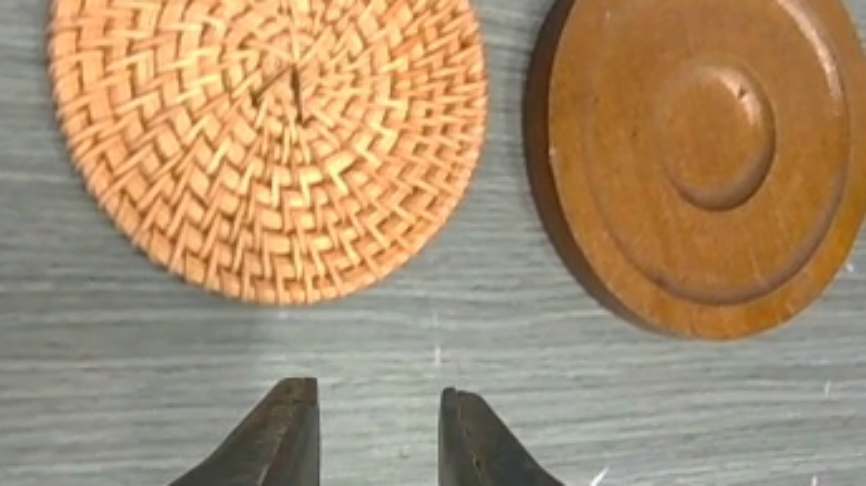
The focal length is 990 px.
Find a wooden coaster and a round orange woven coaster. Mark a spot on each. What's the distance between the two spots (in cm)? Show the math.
Wooden coaster: at (703, 86), depth ≈ 25.6 cm
Round orange woven coaster: at (268, 49), depth ≈ 20.7 cm
Difference across the image ≈ 10.7 cm
Depth difference = 25.6 − 20.7 = 4.9 cm
Straight-line distance = √(difference across the image² + depth difference²) = √(10.7² + 4.9²) = 11.8 cm
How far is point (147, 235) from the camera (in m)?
0.200
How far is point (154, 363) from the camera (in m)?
0.207
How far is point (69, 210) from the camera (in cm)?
19.9
